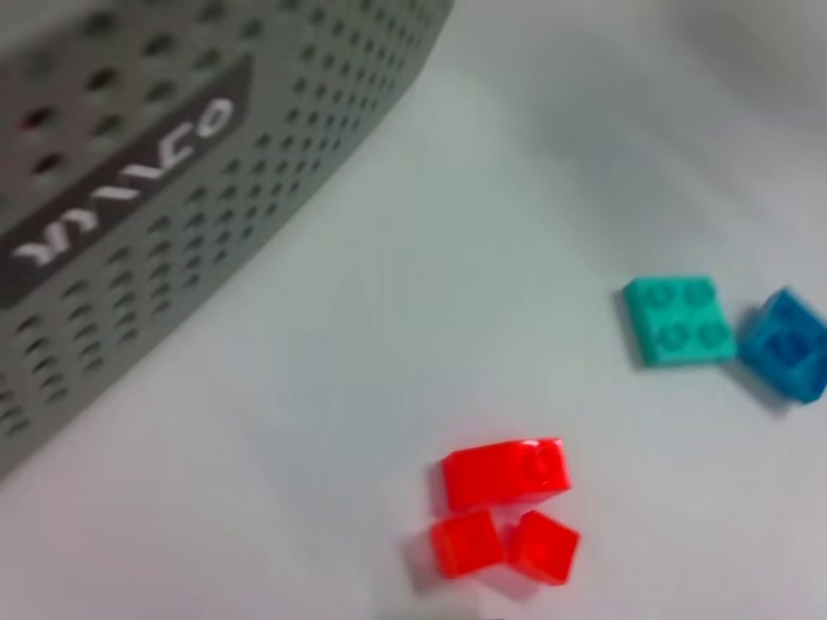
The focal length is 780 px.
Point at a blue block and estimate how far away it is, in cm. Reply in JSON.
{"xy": [782, 348], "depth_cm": 28.3}
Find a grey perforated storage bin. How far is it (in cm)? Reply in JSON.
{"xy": [171, 128], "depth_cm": 13.4}
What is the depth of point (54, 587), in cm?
19.9
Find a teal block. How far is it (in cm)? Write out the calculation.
Position in the image: (681, 328)
Edges: (667, 277), (693, 363)
Span in pixels = √((693 - 667)² + (363 - 277)²) = 90 px
True span ≈ 3.2 cm
Depth = focal length · true span / span in pixels = 780 · 3.2 / 90 = 27.7 cm
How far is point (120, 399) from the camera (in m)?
0.222
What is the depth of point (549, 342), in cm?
26.8
